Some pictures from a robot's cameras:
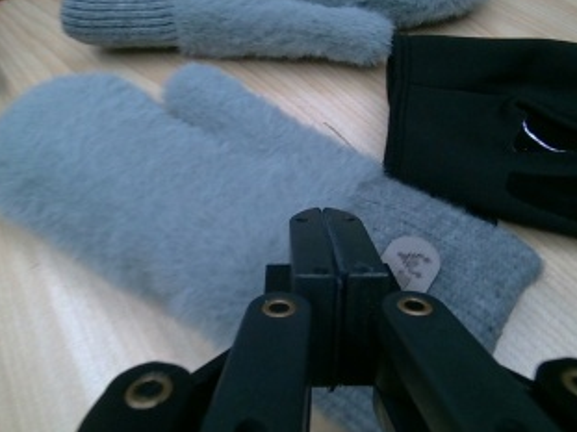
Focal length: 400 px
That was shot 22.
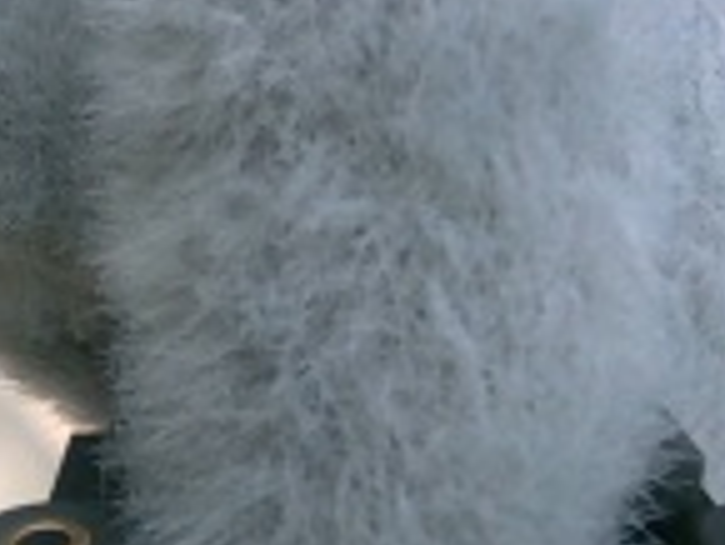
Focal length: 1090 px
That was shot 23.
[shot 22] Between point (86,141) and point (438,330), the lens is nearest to point (438,330).
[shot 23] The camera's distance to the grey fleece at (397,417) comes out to 2.9 inches.
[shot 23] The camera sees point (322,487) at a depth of 2.9 inches.
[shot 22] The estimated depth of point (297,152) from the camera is 6.9 inches.
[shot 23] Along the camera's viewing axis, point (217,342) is 2.9 inches out.
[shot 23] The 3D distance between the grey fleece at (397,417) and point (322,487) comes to 0.3 inches.
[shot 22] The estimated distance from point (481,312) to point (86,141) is 6.5 inches.
